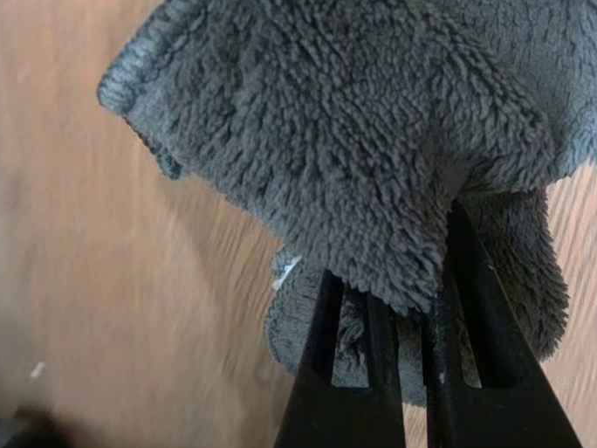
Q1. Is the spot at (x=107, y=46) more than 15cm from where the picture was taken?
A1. yes

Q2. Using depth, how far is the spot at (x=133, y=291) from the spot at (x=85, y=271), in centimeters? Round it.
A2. 4cm

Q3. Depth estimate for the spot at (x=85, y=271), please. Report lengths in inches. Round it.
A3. 18in

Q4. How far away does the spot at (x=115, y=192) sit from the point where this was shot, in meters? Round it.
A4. 0.42m

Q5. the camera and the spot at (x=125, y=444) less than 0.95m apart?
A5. yes

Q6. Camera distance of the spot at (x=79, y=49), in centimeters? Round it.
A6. 38cm

